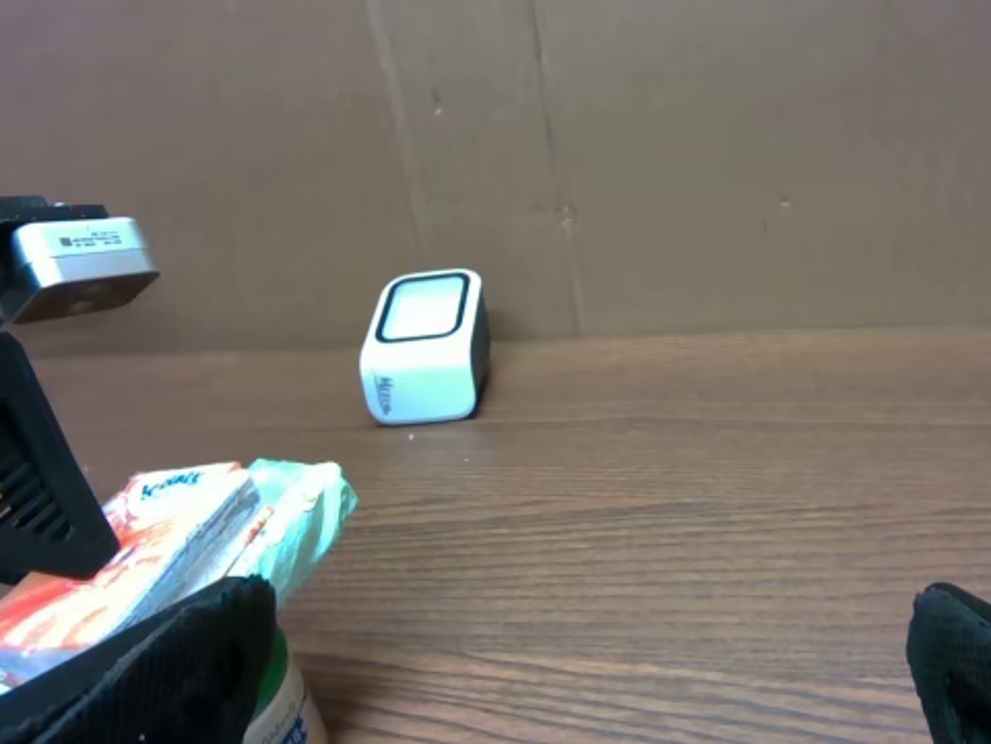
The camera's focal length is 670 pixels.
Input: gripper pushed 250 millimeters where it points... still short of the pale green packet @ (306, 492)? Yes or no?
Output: No.
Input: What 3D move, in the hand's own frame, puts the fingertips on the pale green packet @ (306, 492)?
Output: Left 114 millimeters, down 82 millimeters, forward 146 millimeters.
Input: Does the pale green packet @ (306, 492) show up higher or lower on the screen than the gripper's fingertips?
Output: Higher.
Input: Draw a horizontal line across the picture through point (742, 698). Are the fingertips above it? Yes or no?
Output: Yes.
